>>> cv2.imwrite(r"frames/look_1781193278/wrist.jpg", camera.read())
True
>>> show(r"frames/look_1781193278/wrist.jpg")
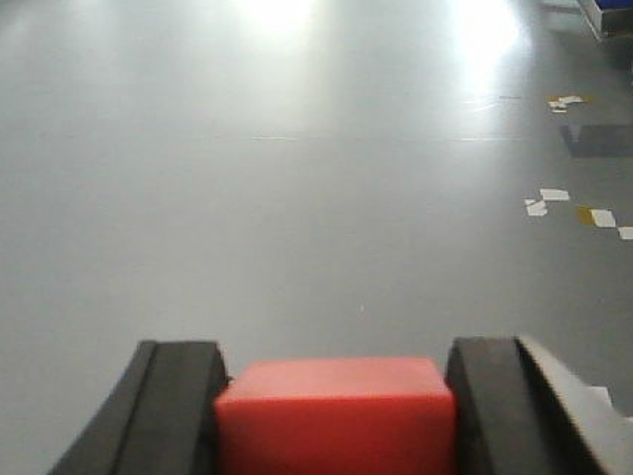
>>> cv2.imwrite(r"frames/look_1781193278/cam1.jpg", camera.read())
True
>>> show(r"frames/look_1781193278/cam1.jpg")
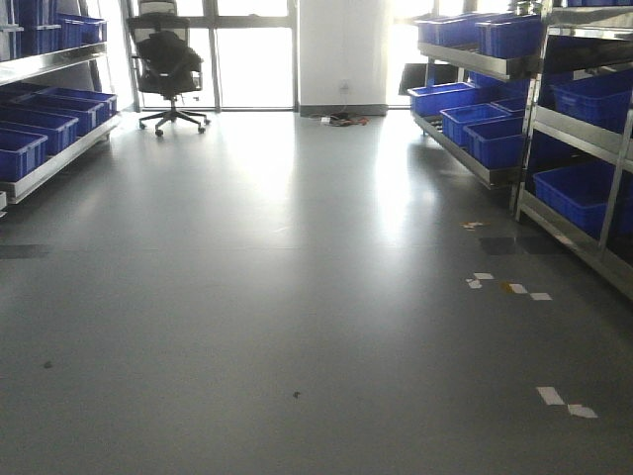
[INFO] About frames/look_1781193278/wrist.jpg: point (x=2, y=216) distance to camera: 6.2 ft
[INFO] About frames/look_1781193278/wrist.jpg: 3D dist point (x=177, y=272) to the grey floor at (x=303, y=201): 1.3 ft
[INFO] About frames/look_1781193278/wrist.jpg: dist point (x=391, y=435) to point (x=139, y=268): 5.5 ft
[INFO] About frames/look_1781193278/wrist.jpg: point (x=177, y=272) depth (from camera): 5.5 ft
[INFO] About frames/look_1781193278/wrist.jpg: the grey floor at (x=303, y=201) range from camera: 6.2 ft
